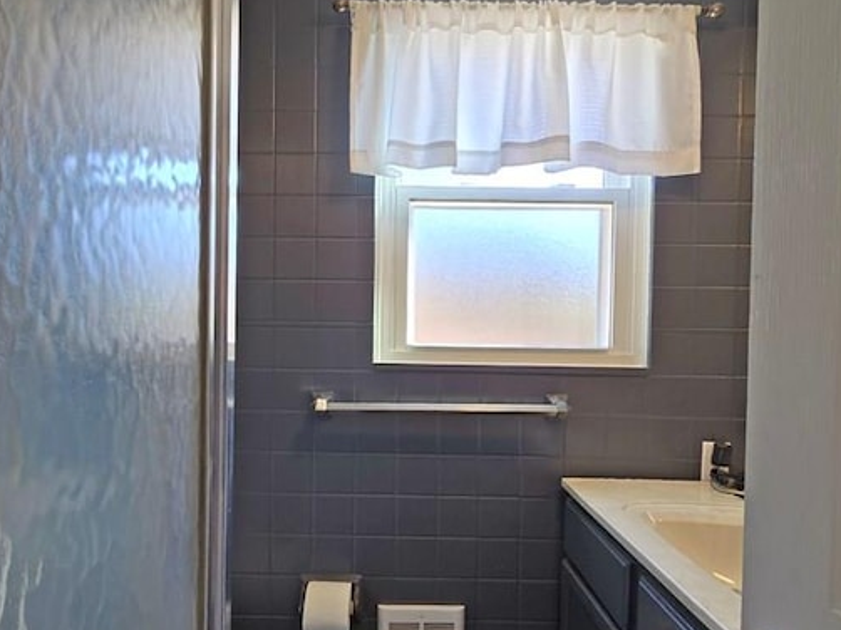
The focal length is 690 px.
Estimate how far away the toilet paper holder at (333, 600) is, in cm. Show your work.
Edge pixels: (300, 603), (358, 603)
Real size ≈ 16.3 cm
Apparent size = 358 - 300 = 58 px
Depth = focal length · real size / apparent size = 690 · 16.3 / 58 = 193.9 cm
